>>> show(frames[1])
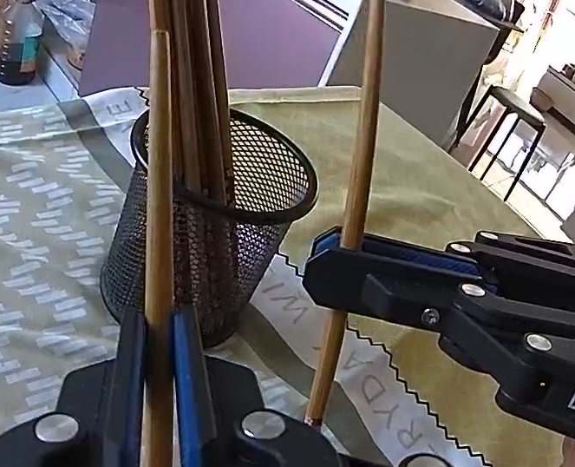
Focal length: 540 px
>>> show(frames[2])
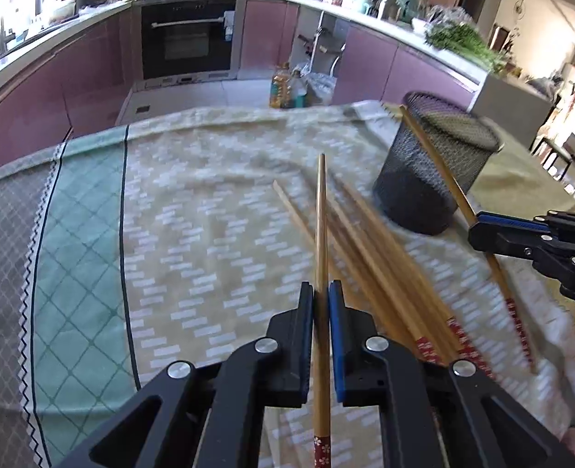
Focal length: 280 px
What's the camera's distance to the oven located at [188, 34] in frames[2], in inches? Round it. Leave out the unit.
67
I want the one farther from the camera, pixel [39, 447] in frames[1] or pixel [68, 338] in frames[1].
pixel [68, 338] in frames[1]
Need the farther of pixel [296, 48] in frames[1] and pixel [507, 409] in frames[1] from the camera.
pixel [296, 48] in frames[1]
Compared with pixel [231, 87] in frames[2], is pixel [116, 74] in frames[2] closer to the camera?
yes
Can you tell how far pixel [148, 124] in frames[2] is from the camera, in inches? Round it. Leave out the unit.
11
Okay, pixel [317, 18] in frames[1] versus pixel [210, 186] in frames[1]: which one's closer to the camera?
pixel [210, 186] in frames[1]
